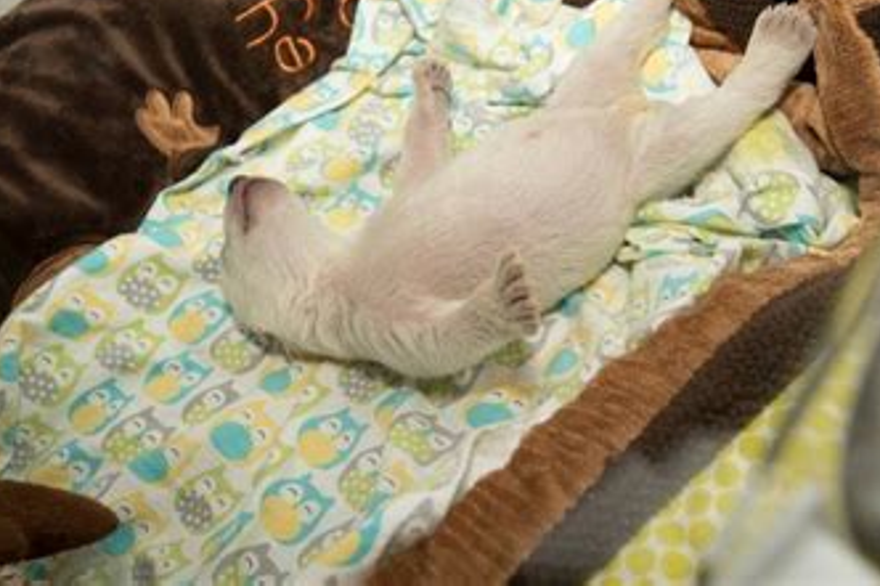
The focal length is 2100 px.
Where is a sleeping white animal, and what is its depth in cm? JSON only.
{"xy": [499, 205], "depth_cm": 127.7}
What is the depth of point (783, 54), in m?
1.344
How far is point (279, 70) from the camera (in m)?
1.499
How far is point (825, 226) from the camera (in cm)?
133.1
